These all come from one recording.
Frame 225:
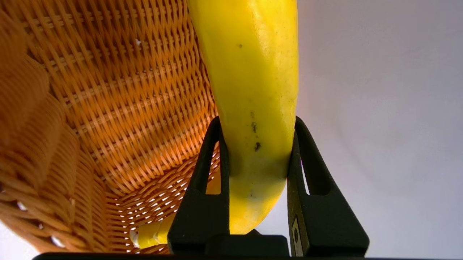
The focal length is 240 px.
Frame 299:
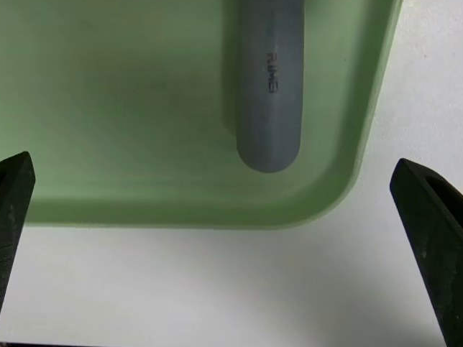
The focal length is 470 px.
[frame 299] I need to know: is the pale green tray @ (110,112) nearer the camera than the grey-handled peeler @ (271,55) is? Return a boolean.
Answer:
false
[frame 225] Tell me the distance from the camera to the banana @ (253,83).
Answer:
Its depth is about 0.079 m.
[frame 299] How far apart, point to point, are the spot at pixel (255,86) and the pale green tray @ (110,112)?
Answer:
~0.064 m
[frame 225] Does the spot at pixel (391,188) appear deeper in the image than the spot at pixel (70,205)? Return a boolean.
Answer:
true
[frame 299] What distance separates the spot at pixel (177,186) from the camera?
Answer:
It's about 0.213 m away.
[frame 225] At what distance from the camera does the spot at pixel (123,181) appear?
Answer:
It's 0.210 m away.
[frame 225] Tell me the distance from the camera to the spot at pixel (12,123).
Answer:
Roughly 0.105 m.
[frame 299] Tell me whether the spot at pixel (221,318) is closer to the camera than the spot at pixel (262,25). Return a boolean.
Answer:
false
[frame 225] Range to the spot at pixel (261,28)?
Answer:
I'd estimate 0.069 m.
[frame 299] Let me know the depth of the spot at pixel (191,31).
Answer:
The camera is 0.167 m from the spot at pixel (191,31).
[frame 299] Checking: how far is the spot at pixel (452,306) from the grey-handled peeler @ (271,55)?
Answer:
Around 0.090 m, point to point.
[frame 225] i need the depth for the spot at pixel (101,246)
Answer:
Looks like 0.143 m.
